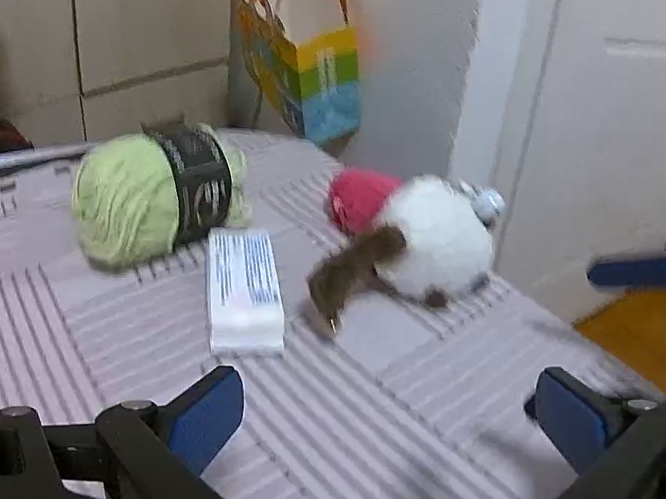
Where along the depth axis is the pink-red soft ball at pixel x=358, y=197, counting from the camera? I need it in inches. 15 inches from the camera.
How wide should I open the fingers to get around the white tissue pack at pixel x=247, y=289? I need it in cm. Looks like 4 centimetres.
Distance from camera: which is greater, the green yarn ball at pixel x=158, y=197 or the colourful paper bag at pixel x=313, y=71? The colourful paper bag is the more distant one.
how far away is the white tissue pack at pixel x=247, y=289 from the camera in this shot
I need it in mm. The depth is 303 millimetres.
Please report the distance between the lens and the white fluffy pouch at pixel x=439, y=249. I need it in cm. It's 32 centimetres away.
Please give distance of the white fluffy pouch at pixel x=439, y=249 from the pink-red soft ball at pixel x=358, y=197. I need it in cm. They're about 9 centimetres apart.
